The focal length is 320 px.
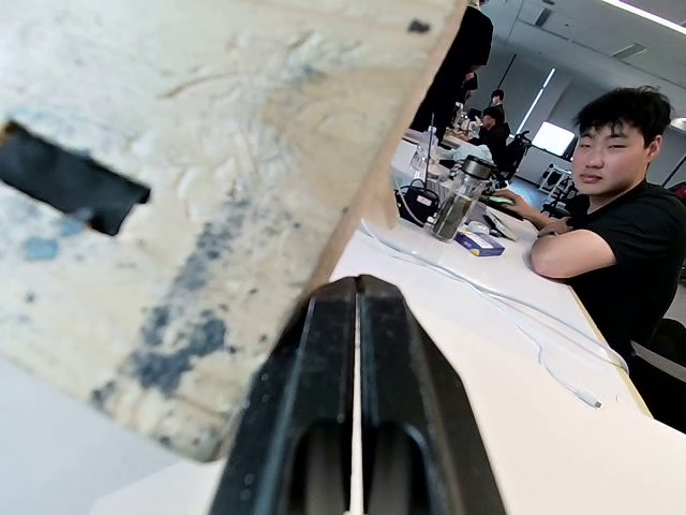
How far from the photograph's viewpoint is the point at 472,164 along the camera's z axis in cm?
67.1

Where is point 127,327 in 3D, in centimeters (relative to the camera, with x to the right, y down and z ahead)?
(-4.6, 1.2, 6.8)

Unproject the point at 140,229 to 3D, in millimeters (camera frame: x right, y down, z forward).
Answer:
(-46, -9, 71)

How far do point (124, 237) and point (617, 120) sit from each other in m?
1.054

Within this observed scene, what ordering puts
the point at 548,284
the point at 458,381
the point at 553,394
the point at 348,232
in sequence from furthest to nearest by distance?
the point at 548,284 → the point at 553,394 → the point at 348,232 → the point at 458,381

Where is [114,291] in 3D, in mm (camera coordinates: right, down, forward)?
(-50, 4, 69)

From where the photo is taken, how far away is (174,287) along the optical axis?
69mm

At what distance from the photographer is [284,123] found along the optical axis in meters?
0.077

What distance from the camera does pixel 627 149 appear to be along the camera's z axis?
0.779 meters

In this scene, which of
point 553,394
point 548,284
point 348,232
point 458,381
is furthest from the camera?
point 548,284

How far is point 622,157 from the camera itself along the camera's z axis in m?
0.786

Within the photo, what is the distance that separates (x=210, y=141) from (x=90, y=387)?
59 millimetres

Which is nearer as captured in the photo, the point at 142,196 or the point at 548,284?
the point at 142,196

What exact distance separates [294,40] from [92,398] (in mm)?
92

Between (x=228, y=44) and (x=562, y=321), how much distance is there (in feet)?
2.177

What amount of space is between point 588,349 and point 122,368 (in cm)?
64.6

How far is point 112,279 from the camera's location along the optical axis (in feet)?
0.228

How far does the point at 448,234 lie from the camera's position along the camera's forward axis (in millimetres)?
733

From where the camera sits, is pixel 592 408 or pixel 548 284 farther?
pixel 548 284

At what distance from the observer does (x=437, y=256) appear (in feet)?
2.142

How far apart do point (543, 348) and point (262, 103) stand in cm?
53.5

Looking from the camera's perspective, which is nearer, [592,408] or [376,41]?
[376,41]

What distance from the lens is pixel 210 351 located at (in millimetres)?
67
